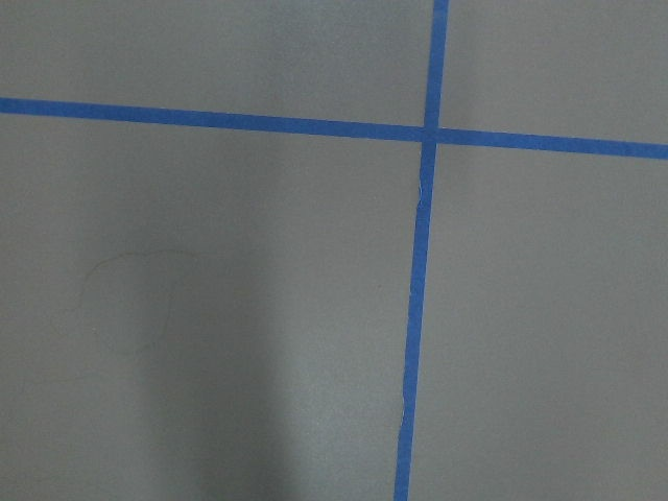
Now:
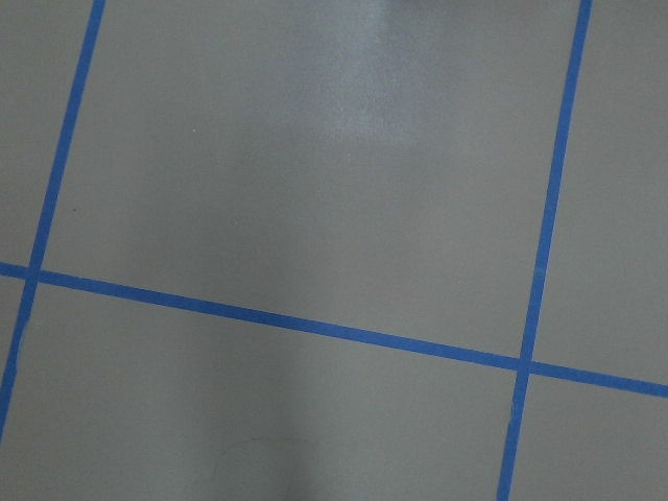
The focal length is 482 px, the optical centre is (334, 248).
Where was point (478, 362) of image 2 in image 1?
[375, 137]
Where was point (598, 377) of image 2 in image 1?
[518, 139]
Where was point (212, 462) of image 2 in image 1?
[82, 286]
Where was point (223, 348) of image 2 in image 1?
[72, 154]
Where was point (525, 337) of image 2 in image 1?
[428, 101]
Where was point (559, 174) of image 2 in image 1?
out of view
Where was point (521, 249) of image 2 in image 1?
out of view
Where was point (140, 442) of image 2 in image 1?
out of view
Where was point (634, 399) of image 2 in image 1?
[562, 160]
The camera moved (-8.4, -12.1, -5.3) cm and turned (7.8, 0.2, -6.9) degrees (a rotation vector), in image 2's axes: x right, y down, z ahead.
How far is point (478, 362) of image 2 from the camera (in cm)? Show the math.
In image 1: (375, 137)
Lens distortion: small
Corrected for the turn = (375, 137) rotated by (-7.8, -0.2, 6.9) degrees = (381, 210)
Shift in y = 210 - 362 = -152 px
Pixels from centre = 210 - 248 = -38 px
Depth = (focal length × move down - pixels from centre × move ahead) / shift = (482 × (-12.1) - (-38) × (-5.3)) / (-152) = (-5832.2 - 201.4) / (-152) = -6033.6 / (-152) = 39.7 cm
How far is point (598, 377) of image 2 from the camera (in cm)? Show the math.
In image 1: (518, 139)
Lens distortion: small
Corrected for the turn = (518, 139) rotated by (-7.8, -0.2, 6.9) degrees = (520, 228)
Shift in y = 228 - 377 = -149 px
Pixels from centre = 228 - 248 = -20 px
Depth = (focal length × move down - pixels from centre × move ahead) / shift = (482 × (-12.1) - (-20) × (-5.3)) / (-149) = (-5832.2 - 106) / (-149) = -5938.2 / (-149) = 39.9 cm
